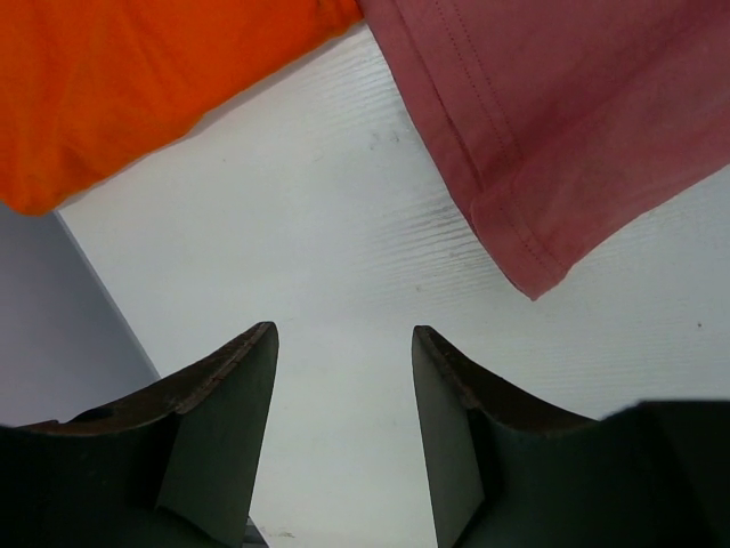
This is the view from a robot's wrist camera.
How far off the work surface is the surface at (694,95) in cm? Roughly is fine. Its height is 2 cm.
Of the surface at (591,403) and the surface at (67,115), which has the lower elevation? It's the surface at (591,403).
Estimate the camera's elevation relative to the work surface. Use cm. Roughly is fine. The camera is at 21 cm.
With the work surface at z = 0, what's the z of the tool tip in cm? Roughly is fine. I'd estimate 10 cm.
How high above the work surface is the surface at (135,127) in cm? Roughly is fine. Its height is 3 cm.
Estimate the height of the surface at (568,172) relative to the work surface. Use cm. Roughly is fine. It's 3 cm up.
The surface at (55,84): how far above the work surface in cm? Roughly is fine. Its height is 2 cm.
